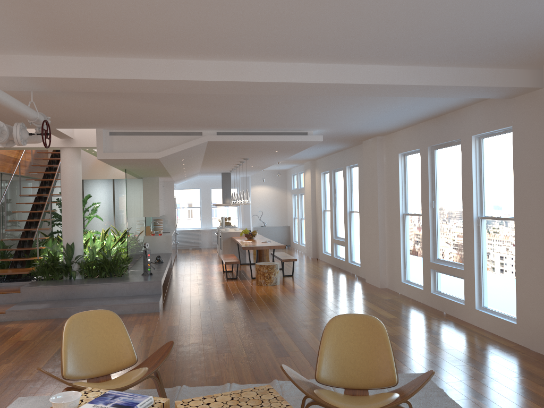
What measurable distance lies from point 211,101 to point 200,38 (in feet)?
5.65

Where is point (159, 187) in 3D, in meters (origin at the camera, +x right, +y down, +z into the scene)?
(-2.84, -0.41, 11.92)

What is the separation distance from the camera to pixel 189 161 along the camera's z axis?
9274 millimetres

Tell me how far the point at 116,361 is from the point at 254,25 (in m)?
2.71

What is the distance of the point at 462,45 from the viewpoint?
380cm

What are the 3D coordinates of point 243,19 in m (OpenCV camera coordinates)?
(-0.19, -1.23, 3.15)

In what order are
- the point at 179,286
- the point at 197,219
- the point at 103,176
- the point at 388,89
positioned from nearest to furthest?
1. the point at 388,89
2. the point at 179,286
3. the point at 103,176
4. the point at 197,219

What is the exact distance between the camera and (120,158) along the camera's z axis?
6.92m

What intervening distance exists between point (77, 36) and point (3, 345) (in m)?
3.89

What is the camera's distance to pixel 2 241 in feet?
28.8

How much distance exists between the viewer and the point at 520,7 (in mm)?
3055

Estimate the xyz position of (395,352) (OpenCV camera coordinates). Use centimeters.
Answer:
(127, 153, 485)

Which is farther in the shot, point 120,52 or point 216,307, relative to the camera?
point 216,307

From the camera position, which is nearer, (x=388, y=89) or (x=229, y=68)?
(x=229, y=68)

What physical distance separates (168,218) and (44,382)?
10.1 m

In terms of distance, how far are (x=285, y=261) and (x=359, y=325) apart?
639 cm

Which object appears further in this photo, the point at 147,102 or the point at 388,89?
the point at 147,102

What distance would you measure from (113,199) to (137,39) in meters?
9.31

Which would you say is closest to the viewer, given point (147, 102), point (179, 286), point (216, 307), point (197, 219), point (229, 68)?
point (229, 68)

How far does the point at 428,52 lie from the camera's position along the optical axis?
3938 mm

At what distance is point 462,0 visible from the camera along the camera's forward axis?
293 cm

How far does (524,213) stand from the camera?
16.0ft

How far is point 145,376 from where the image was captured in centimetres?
327
